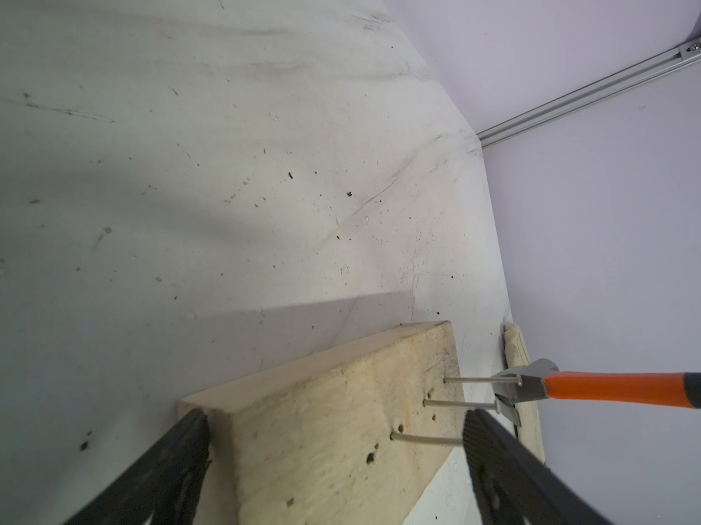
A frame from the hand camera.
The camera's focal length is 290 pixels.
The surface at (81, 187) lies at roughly 0.101 m from the camera.
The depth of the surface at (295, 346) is 0.166 m.
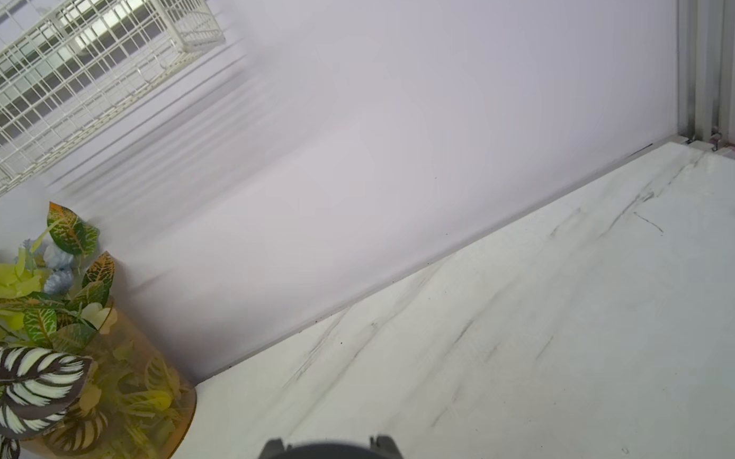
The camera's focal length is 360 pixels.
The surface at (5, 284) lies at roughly 0.346 m from the camera.
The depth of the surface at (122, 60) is 0.331 m.
